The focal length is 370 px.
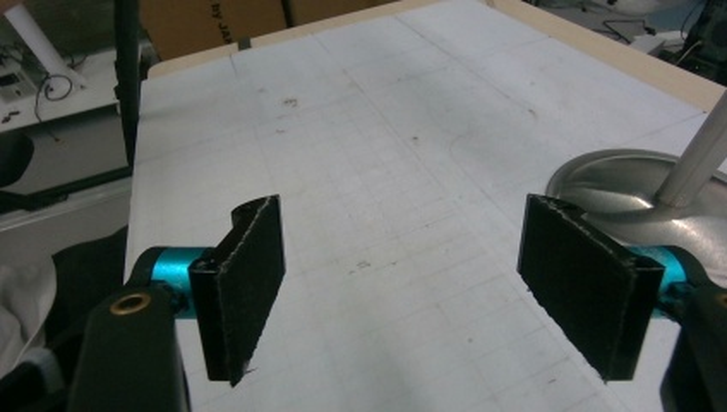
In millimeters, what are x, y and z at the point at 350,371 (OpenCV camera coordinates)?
(-6, 91, 204)

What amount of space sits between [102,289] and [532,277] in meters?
0.408

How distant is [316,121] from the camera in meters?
0.385

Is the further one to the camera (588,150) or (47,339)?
(47,339)

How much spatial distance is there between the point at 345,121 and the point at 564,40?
0.315 metres

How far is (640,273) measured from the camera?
0.210 ft

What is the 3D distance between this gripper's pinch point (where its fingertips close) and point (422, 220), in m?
0.167

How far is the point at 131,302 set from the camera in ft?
0.209

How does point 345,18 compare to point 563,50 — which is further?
point 345,18

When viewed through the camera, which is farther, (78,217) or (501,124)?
(78,217)

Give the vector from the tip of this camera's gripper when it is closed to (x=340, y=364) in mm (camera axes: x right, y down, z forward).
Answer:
(-21, 80, 96)

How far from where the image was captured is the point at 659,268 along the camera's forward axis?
0.210 ft

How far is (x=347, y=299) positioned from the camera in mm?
236

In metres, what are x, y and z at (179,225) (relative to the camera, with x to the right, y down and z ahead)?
(-0.148, 0.015, 0.300)

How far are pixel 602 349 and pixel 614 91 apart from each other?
0.381 m

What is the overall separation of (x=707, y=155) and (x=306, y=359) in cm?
26.2

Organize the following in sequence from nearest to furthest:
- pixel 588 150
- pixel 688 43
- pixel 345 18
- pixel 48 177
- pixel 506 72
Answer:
pixel 588 150
pixel 506 72
pixel 345 18
pixel 688 43
pixel 48 177

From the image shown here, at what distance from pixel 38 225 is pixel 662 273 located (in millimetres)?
1755

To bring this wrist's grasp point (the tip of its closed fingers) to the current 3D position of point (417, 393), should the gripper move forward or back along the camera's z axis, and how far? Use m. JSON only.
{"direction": "forward", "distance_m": 0.080}

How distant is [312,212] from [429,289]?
0.112 metres

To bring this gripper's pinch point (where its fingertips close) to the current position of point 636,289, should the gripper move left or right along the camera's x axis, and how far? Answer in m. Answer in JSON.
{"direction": "right", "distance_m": 0.039}

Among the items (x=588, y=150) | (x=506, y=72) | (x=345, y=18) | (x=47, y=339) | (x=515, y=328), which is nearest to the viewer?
(x=515, y=328)

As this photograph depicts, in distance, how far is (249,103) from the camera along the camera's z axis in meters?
0.425

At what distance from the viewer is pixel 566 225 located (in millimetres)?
82

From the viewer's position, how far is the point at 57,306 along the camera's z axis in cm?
35.4

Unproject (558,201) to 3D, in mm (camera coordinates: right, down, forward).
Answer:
(48, -1, 91)

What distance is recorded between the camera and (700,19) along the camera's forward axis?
50.64 inches
